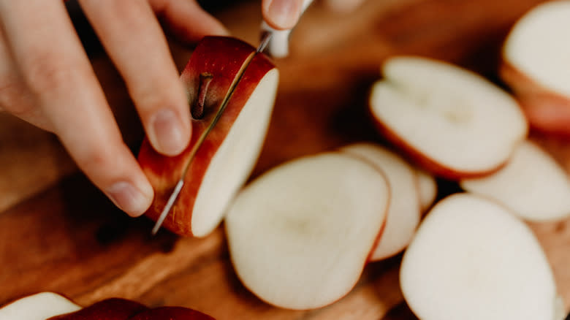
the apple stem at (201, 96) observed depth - 211 millimetres
